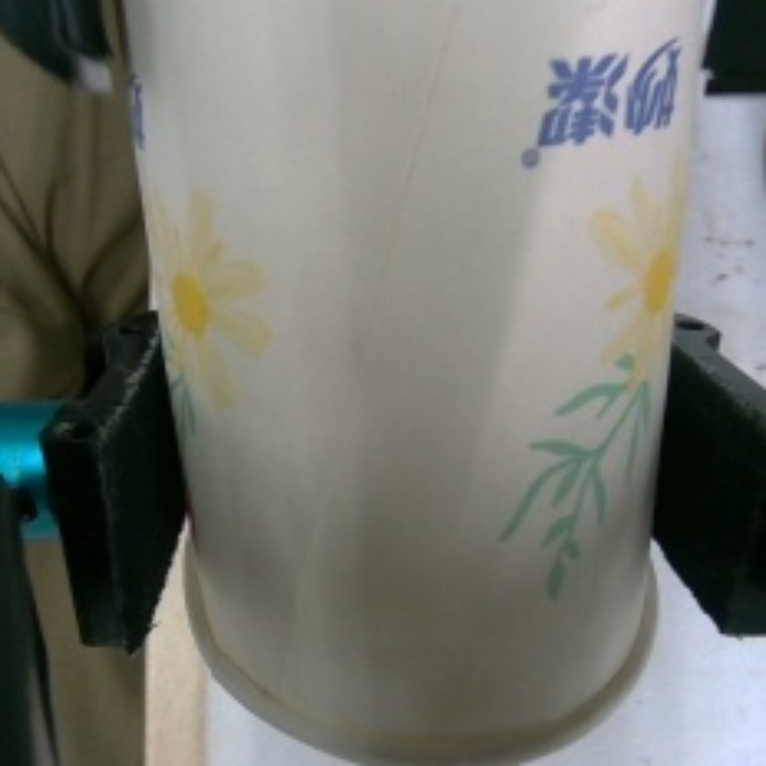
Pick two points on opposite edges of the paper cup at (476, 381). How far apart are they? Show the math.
True size ≈ 5.7 cm
Edges: (170, 381), (665, 381)
Size in the image = 665 − 170 = 495 px
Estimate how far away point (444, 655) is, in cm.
8.2
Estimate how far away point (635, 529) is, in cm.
8.7
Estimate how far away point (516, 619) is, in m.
0.08
